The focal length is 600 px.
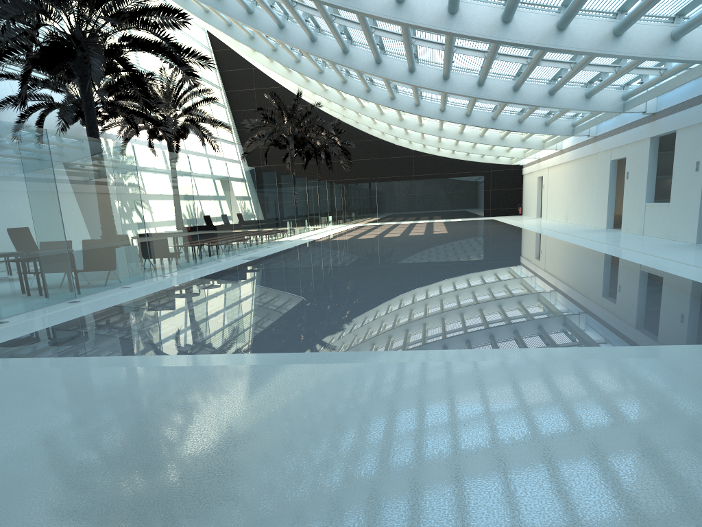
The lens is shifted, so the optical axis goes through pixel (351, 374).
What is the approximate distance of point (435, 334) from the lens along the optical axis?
20.0ft

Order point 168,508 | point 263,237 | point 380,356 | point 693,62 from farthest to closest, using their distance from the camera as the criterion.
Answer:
point 263,237
point 693,62
point 380,356
point 168,508

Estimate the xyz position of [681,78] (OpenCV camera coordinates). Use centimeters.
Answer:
(680, -609, 1230)

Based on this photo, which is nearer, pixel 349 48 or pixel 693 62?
pixel 693 62

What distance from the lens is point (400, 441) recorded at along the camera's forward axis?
3288 mm

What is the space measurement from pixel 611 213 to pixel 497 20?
11926 mm

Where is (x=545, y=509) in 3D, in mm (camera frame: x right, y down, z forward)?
(812, 562, 2496)

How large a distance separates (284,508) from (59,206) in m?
8.84

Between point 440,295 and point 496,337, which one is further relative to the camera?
point 440,295

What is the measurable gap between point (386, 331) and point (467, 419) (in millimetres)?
2884

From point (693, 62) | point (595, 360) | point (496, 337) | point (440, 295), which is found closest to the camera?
point (595, 360)

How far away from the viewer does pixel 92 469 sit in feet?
10.3

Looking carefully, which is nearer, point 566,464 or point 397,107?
point 566,464

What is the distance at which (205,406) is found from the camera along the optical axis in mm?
4063

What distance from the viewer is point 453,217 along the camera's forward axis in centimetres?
3983

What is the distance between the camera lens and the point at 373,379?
4474 millimetres

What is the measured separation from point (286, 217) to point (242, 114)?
68.1 ft

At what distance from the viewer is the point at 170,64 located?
11791 mm

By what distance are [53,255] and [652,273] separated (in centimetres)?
955

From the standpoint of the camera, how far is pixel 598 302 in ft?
24.2

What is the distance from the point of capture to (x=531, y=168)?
36.0 metres

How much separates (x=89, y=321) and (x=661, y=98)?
15.2 meters

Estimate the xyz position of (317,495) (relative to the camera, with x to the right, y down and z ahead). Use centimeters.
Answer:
(-15, 55, 272)
